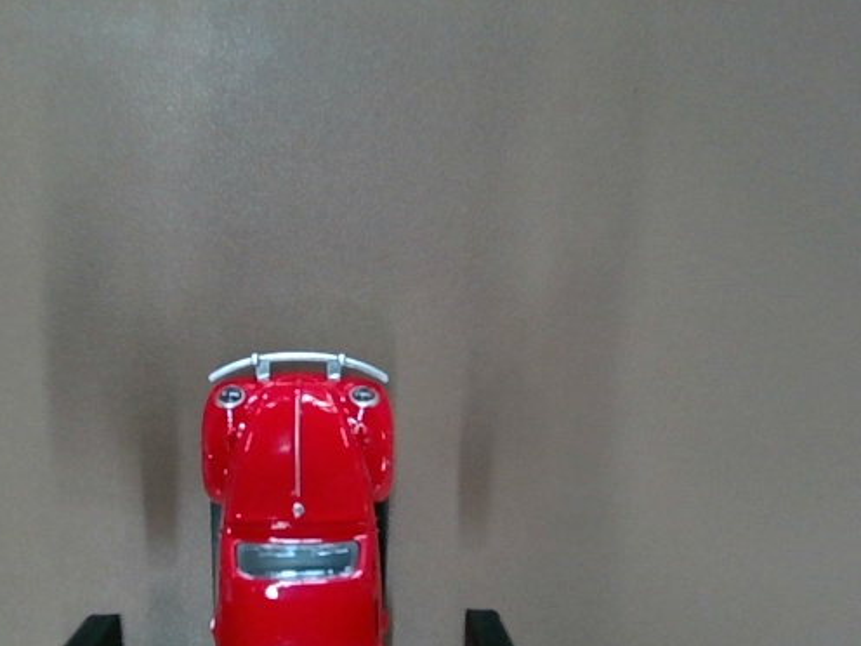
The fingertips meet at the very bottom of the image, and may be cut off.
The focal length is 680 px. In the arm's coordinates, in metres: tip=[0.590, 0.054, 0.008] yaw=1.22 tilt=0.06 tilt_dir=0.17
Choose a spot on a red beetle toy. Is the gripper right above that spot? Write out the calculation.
Red beetle toy: pixel (295, 582)
Where the gripper would land: (296, 633)
Offset right in the picture ≈ 0.001 m
Offset up in the picture ≈ 0.023 m
Picture right, in the arm's axes = (cos(yaw), sin(yaw)) = (cos(1.22), sin(1.22)) = (0.344, 0.939)
Picture up, in the arm's axes = (-sin(yaw), cos(yaw)) = (-0.939, 0.344)
Move = offset right × picture right + offset up × picture up = 0.001 × (0.344, 0.939) + 0.023 × (-0.939, 0.344) = (-0.021, 0.009) m
Goal = tip + move = (0.590, 0.054) + (-0.021, 0.009) = (0.569, 0.063) m
Length of the move = √((-0.021)² + 0.009²) = 0.023 m
Lined up (within 0.02 m)? 0.023 ≥ 0.02, so no
